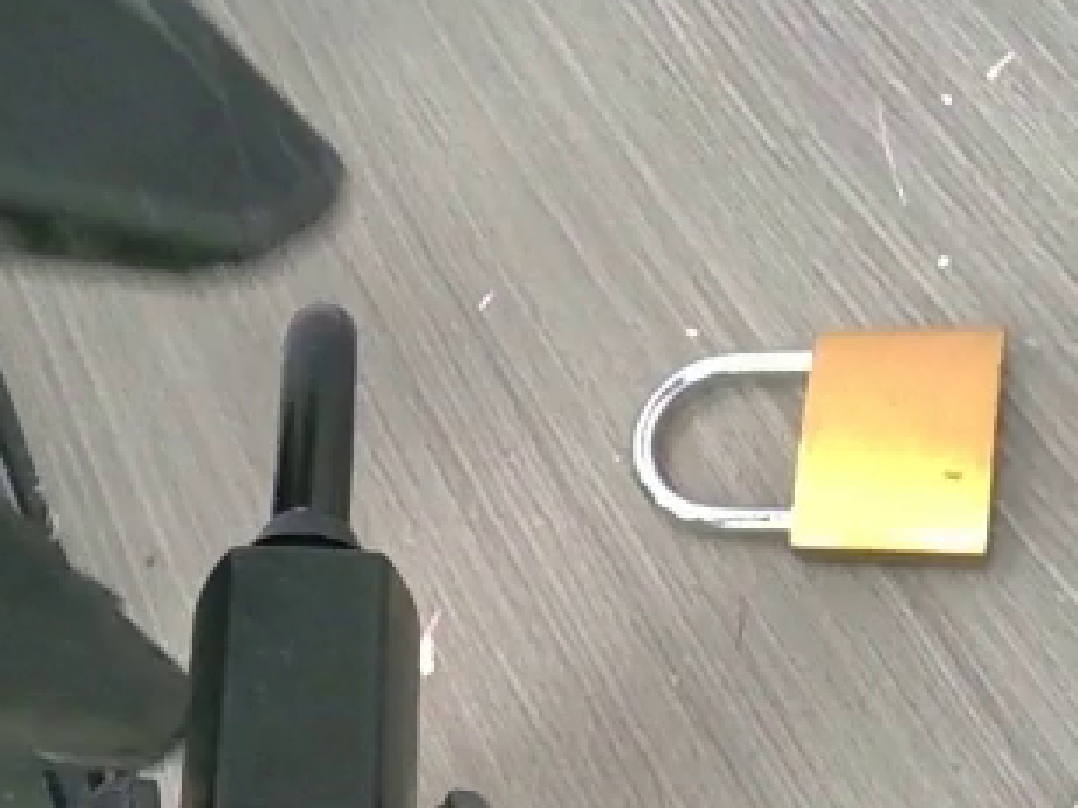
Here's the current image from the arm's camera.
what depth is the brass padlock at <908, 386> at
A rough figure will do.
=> 0.41 m, roughly.
